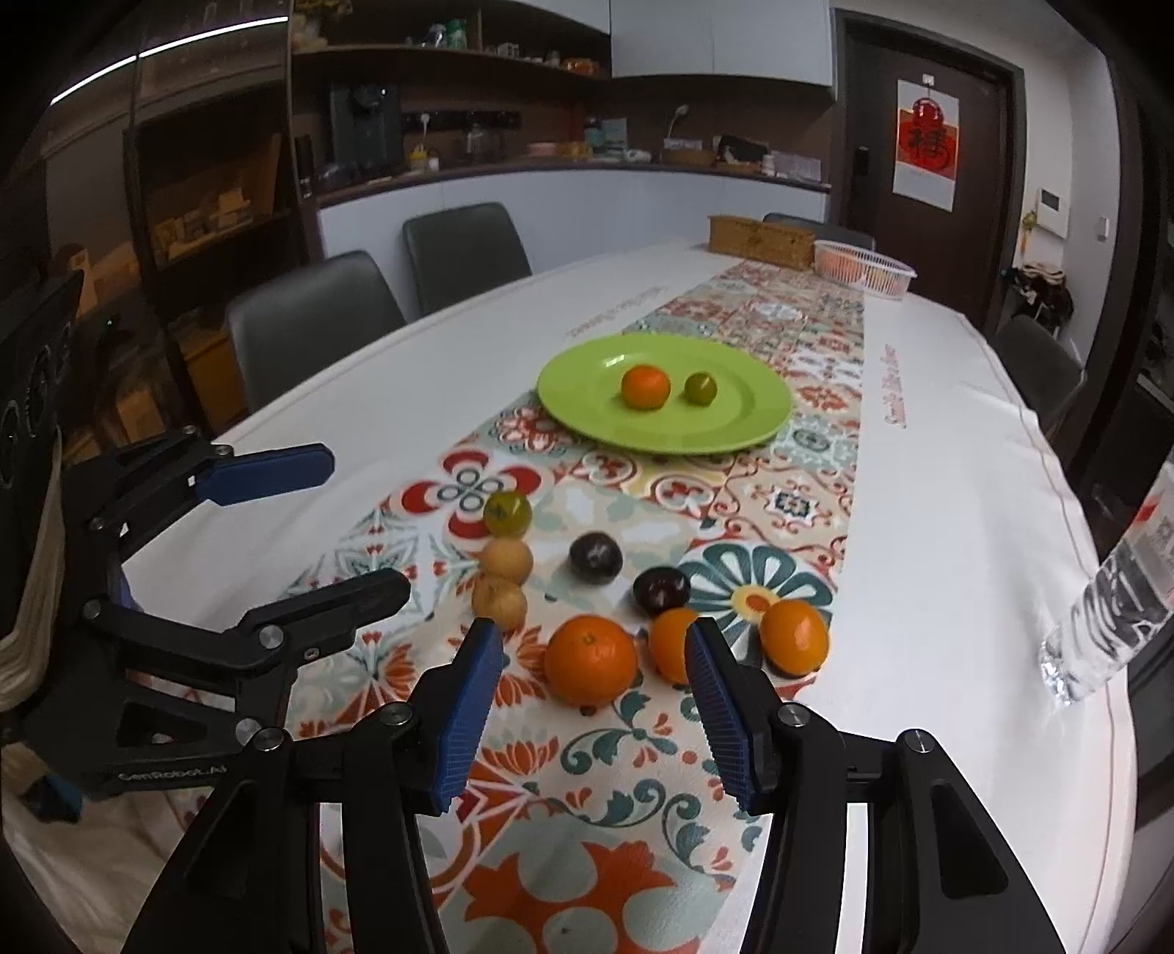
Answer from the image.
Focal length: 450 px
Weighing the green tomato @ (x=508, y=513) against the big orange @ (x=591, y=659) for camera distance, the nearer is the big orange.
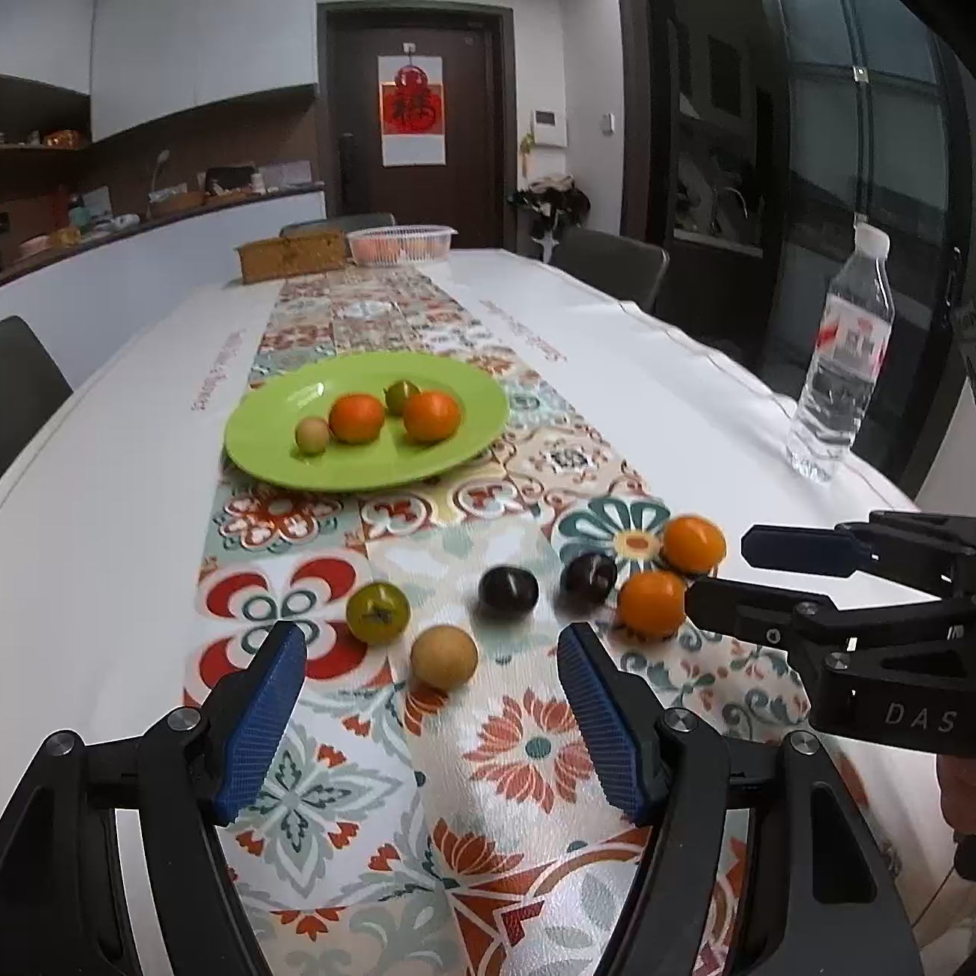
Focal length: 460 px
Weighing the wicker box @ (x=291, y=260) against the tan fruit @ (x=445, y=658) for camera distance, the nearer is the tan fruit.
